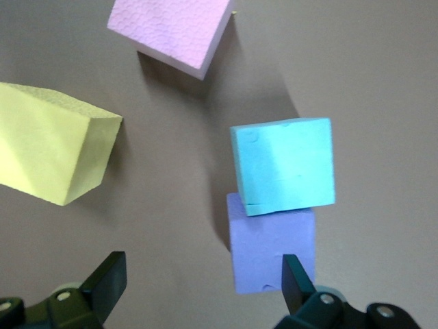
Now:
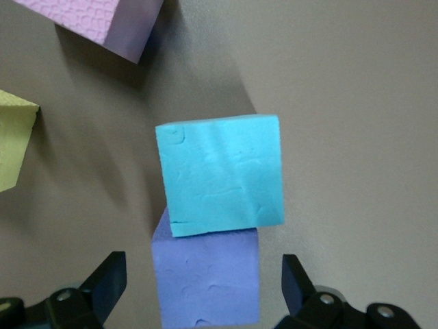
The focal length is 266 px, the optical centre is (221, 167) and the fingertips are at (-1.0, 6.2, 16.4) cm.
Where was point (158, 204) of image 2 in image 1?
[218, 194]
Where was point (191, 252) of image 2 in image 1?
[261, 228]
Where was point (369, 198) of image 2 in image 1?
[395, 186]
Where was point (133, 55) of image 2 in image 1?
[203, 75]
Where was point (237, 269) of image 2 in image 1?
[297, 241]
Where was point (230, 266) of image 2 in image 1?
[292, 239]
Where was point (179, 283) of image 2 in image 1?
[250, 254]
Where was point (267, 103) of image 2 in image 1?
[308, 108]
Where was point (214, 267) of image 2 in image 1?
[279, 240]
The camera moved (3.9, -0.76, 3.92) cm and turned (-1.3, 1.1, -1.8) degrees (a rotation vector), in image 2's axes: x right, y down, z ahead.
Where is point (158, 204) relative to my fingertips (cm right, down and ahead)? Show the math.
Same point in image 1: (218, 194)
Lens distortion: small
Corrected for the turn = (218, 194) rotated by (1.3, -1.1, 1.8) degrees = (212, 188)
Disparity in x = 212 − 158 = 54 px
Pixels from centre = 212 − 221 = -9 px
Depth = (focal length × move right − pixels from centre × move ahead) / disparity = (266 × 3.9 − (-9) × 3.92) / 54 = (1037.4 − (-35.28)) / 54 = 1072.68 / 54 = 19.9 cm
Right of the camera = (x − centre x) × depth / focal length = (158 − 221) × 19.9 / 266 = -4.7 cm
Down from the camera = (y − centre y) × depth / focal length = (204 − 167) × 19.9 / 266 = 2.8 cm
Offset = (right, down, depth) − fingertips = (-4.7, 2.8, 19.9) − (-1.0, 6.2, 16.4) = (-3.7, -3.4, 3.5) cm
If I closed now, would that point be between the fingertips? no
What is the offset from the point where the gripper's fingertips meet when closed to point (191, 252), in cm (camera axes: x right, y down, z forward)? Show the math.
Same point in image 1: (261, 228)
Lens distortion: small
Corrected for the turn = (261, 228) rotated by (1.3, -1.1, 1.8) degrees = (254, 223)
Disparity in x = 254 − 191 = 63 px
Pixels from centre = 254 − 221 = 33 px
Depth = (focal length × move right − pixels from centre × move ahead) / disparity = (266 × 3.9 − 33 × 3.92) / 63 = (1037.4 − 129.36) / 63 = 908.04 / 63 = 14.4 cm
Right of the camera = (x − centre x) × depth / focal length = (191 − 221) × 14.4 / 266 = -1.6 cm
Down from the camera = (y − centre y) × depth / focal length = (252 − 167) × 14.4 / 266 = 4.6 cm
Offset = (right, down, depth) − fingertips = (-1.6, 4.6, 14.4) − (-1.0, 6.2, 16.4) = (-0.6, -1.6, -2.0) cm
If I closed now, would that point be between the fingertips? maybe
